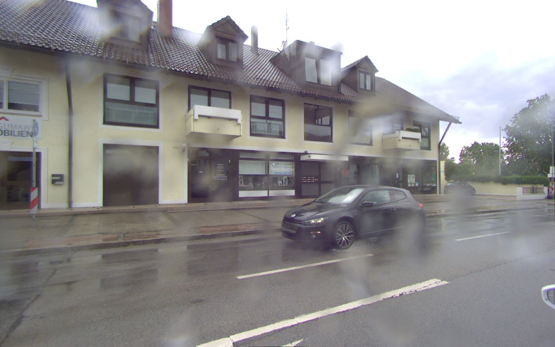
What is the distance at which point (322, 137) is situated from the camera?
18.7 m

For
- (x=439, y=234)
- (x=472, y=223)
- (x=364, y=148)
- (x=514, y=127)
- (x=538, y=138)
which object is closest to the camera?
(x=439, y=234)

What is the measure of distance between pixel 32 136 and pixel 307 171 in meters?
12.8

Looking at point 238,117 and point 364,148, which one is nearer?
point 238,117

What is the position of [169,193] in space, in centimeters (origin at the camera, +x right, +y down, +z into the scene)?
(-517, 79, 1335)

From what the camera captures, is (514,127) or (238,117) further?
(514,127)

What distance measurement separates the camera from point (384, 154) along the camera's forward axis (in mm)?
20414

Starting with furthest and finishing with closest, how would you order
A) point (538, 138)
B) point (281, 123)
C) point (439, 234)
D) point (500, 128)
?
point (500, 128), point (538, 138), point (281, 123), point (439, 234)

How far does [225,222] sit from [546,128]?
123ft

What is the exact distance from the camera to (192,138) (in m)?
13.9

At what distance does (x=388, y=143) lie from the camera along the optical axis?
19554mm

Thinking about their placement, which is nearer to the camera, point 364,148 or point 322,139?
point 322,139

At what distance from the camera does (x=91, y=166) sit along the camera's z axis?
11.9 m

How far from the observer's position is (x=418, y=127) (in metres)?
20.0

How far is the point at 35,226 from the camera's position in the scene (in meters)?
8.25

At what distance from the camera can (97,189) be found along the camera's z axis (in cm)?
1200

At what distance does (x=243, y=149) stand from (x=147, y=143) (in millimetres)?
4672

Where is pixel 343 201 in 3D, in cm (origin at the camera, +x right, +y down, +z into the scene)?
(149, 59, 663)

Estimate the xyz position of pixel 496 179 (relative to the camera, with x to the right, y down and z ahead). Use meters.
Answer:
(22.88, 0.38, 30.03)

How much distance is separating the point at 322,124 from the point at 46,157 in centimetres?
1487

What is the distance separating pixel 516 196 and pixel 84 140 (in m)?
30.8

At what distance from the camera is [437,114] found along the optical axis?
22.0 metres

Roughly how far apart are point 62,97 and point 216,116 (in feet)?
19.9
